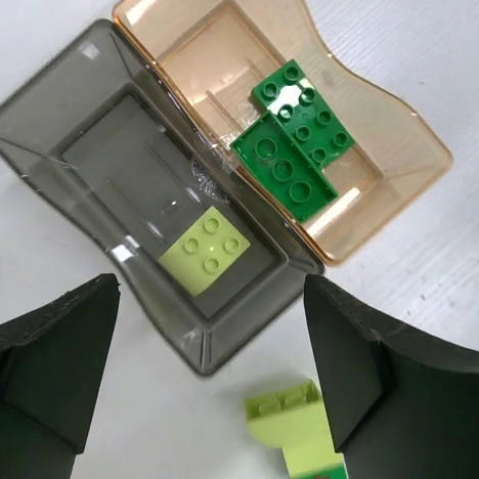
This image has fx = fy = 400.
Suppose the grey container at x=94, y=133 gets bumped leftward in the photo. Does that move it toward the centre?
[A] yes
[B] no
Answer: B
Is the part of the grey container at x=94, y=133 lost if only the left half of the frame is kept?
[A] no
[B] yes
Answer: A
